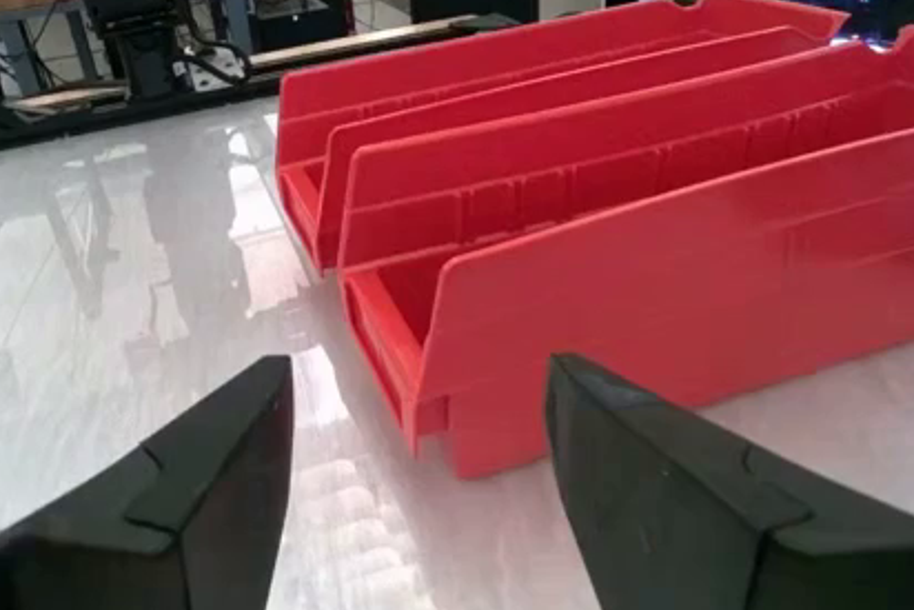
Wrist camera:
Q: how far are the fingertips from the red tray at (726, 229)? (Unit: mm) A rough figure will do. Use a full sentence.
A: The separation between the fingertips and the red tray at (726, 229) measures 173 mm.
